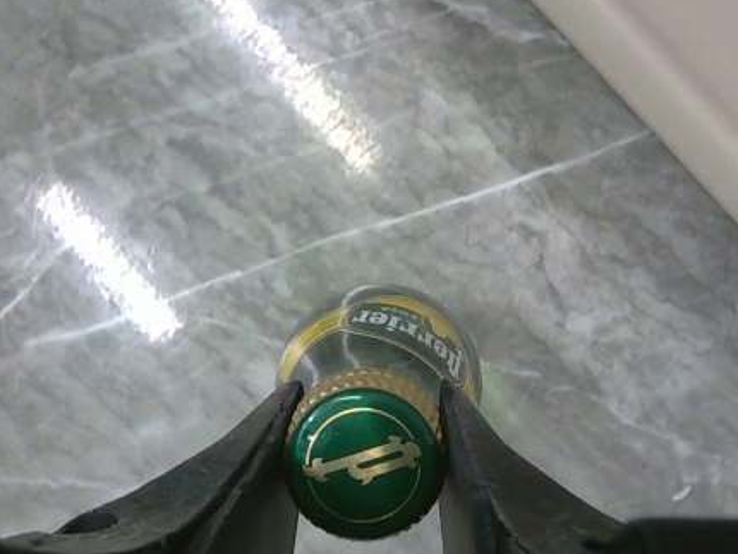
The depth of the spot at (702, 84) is 26.9 cm.
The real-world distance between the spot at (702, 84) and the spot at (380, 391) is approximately 22.5 cm.
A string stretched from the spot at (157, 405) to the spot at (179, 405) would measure 1.0 cm.
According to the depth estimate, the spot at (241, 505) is 8.1 cm from the camera.
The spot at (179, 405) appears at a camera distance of 29.6 cm.
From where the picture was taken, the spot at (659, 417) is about 29.0 cm away.
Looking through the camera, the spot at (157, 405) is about 29.6 cm away.
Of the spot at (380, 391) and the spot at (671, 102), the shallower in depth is the spot at (380, 391).
